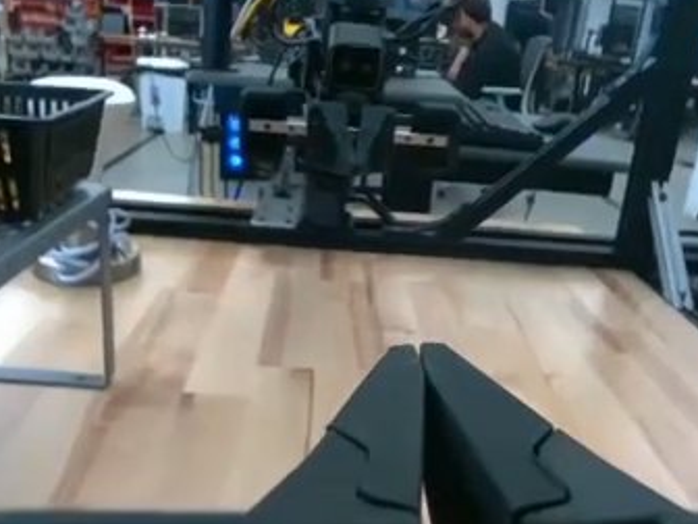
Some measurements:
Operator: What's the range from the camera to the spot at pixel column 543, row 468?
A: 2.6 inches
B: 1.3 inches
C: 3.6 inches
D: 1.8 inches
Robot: A
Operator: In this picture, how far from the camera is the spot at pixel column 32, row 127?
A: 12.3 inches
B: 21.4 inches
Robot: A
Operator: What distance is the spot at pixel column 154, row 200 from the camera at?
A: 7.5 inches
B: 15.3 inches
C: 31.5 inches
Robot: C
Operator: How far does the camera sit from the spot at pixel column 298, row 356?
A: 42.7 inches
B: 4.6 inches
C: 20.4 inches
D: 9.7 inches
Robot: C
